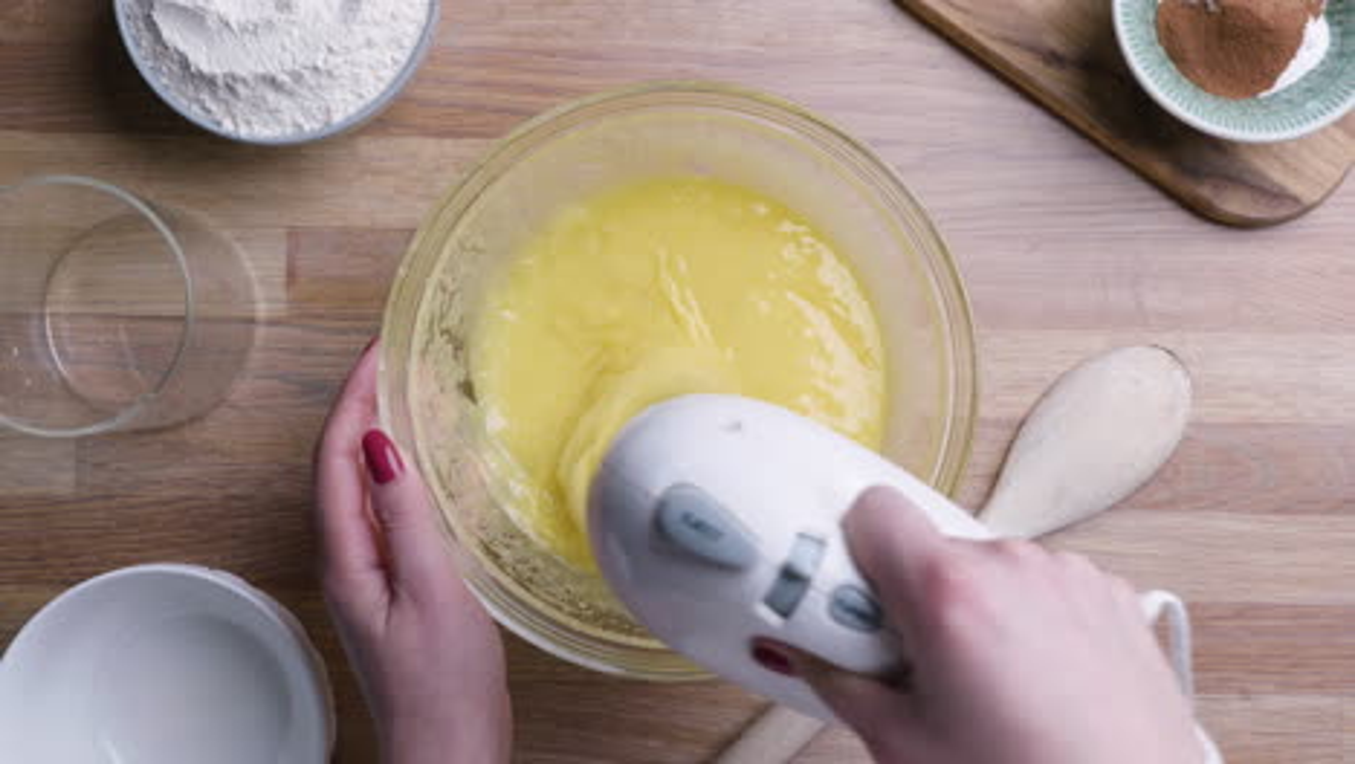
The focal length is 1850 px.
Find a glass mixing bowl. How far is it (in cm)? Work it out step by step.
Pixel: (577, 175)
Opposite edges: (415, 458), (896, 180)
Apparent size = √((896 - 415)² + (458 - 180)²) = 556 px
True size ≈ 23.0 cm
Depth = focal length · true size / apparent size = 1850 · 23.0 / 556 = 76.5 cm
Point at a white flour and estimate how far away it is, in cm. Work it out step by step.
Pixel: (1307, 53)
Opposite edges: (1272, 94), (1327, 24)
Apparent size = √((1327 - 1272)² + (94 - 24)²) = 89 px
True size ≈ 3.9 cm
Depth = focal length · true size / apparent size = 1850 · 3.9 / 89 = 81.1 cm
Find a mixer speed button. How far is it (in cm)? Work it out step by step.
Pixel: (705, 528)
Opposite edges: (661, 499), (754, 559)
Apparent size = √((754 - 661)² + (559 - 499)²) = 111 px
True size ≈ 3.6 cm
Depth = focal length · true size / apparent size = 1850 · 3.6 / 111 = 60.0 cm
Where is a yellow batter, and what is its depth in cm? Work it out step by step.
Pixel: (664, 334)
Opposite edges: (479, 395), (849, 270)
Apparent size = √((849 - 479)² + (395 - 270)²) = 391 px
True size ≈ 16.1 cm
Depth = focal length · true size / apparent size = 1850 · 16.1 / 391 = 76.2 cm
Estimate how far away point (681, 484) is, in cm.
62.2
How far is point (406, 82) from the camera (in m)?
0.799
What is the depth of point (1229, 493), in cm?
81.5
